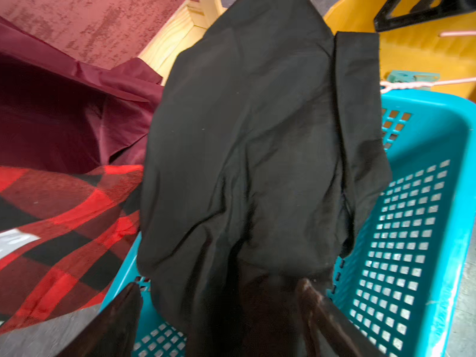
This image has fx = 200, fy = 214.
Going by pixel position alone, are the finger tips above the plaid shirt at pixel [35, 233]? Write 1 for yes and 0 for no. 0.
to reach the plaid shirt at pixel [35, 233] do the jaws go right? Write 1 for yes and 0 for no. 0
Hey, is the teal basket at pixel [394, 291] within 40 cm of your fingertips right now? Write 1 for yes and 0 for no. 1
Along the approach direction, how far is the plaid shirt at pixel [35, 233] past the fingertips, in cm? Still 4.6 cm.
